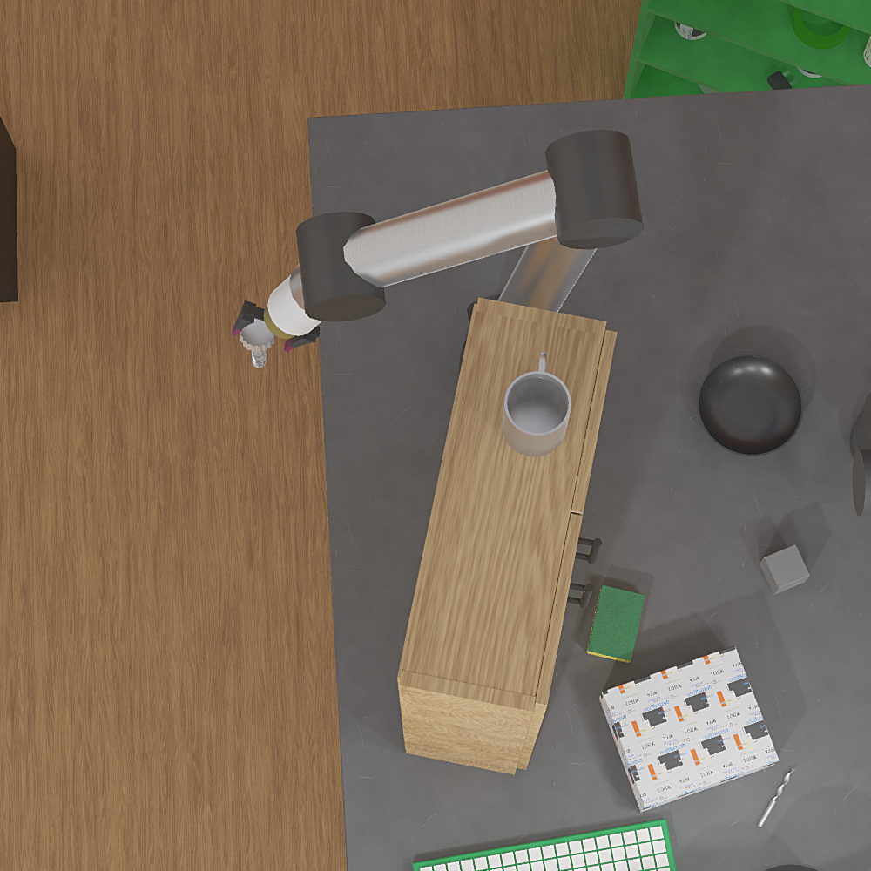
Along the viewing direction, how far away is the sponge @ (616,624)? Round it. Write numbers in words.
three hundred fourteen centimetres

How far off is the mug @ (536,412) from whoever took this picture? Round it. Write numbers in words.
two hundred sixty centimetres

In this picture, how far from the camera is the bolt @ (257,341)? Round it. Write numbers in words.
two hundred ninety-seven centimetres

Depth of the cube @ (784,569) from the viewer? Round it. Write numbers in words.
three hundred fourteen centimetres

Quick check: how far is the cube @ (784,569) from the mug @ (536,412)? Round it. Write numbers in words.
sixty-nine centimetres

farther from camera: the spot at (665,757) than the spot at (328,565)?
no

